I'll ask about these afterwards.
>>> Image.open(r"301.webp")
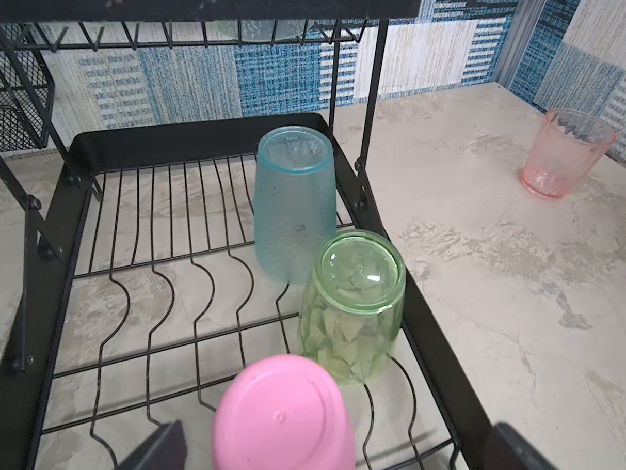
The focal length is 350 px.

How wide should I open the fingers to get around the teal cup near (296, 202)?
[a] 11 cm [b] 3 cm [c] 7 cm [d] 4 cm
[c]
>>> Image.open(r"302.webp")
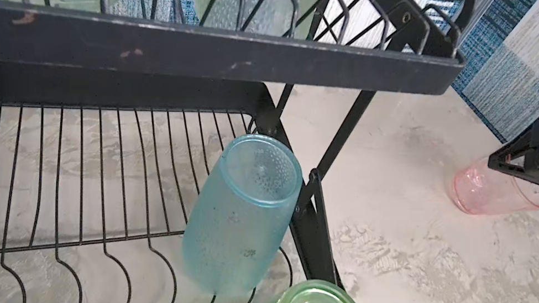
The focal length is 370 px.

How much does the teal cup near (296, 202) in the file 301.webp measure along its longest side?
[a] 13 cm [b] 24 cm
[a]
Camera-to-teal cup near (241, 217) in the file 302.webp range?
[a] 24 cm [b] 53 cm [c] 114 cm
[a]
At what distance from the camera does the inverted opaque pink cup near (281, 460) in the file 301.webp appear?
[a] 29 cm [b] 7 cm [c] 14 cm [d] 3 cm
[c]
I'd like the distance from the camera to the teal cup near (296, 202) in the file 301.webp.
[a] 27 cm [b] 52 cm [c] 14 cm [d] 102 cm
[a]
